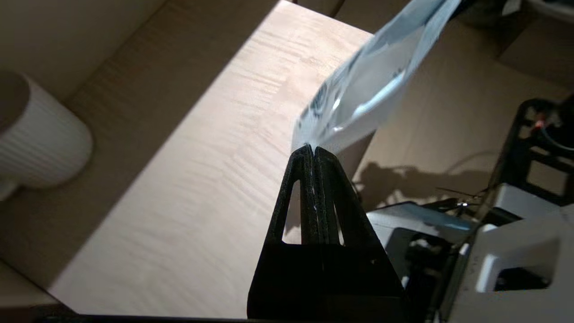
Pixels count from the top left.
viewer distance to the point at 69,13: 33 centimeters
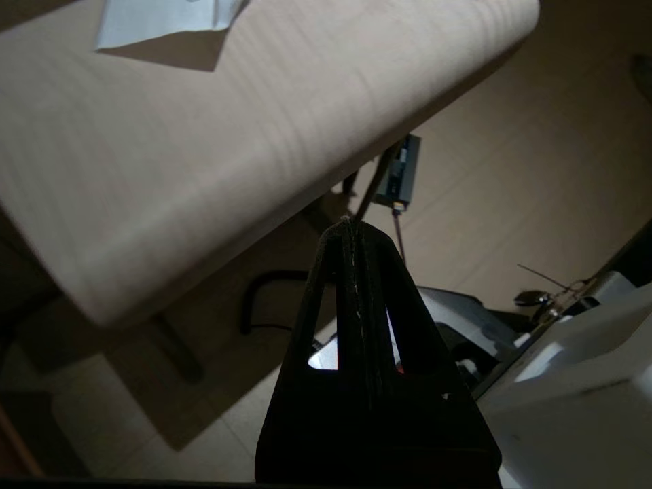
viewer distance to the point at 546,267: 119 centimeters
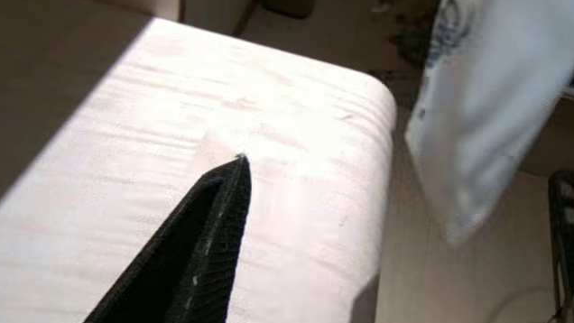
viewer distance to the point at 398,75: 201 centimeters
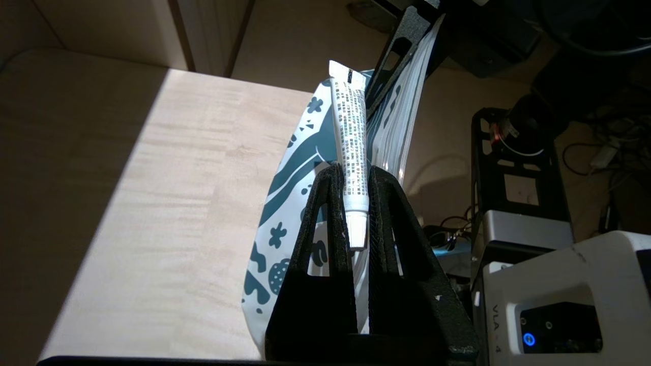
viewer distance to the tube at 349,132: 13 centimeters
